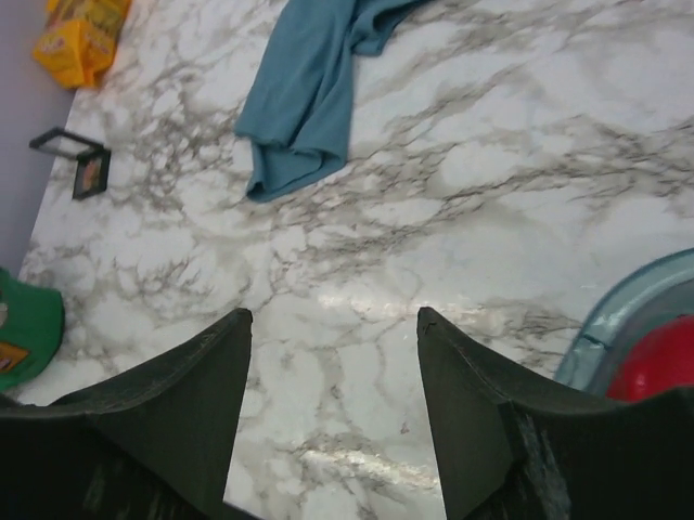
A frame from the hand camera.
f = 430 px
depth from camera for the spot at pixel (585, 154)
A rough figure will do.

32cm

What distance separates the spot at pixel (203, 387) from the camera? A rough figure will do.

10cm

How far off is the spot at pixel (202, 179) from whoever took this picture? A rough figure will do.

53cm

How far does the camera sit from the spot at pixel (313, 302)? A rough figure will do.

40cm

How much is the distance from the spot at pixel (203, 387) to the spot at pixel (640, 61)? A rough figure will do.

38cm

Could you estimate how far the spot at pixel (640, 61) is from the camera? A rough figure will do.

32cm

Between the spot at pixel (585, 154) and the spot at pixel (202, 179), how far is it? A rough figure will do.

42cm

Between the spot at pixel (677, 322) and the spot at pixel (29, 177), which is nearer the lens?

the spot at pixel (677, 322)

